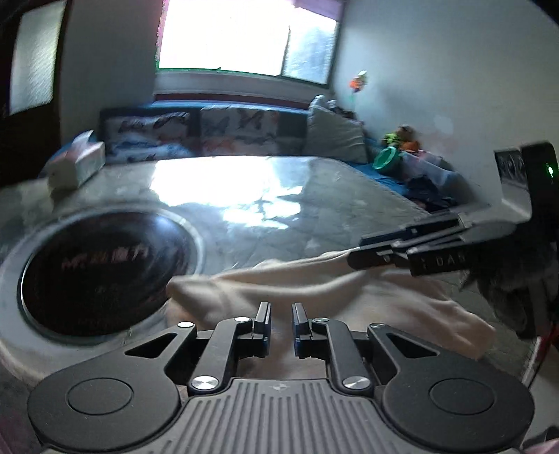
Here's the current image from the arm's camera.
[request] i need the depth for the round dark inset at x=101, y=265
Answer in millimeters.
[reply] 235 mm
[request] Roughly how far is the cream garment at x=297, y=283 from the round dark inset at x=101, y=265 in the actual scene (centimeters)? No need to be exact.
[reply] 21 cm
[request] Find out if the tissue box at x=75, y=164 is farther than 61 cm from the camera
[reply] nope
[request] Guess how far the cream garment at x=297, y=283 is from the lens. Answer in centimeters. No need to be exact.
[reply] 21 cm
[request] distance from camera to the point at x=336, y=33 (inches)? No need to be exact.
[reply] 95 in
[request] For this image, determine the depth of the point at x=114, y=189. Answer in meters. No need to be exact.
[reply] 0.39 m
